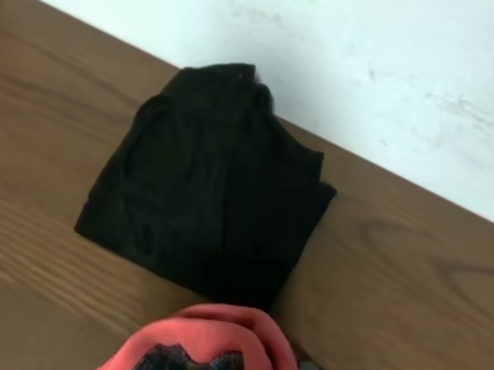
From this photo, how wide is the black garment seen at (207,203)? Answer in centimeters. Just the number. 23.2
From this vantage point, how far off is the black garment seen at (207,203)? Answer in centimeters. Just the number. 49.3
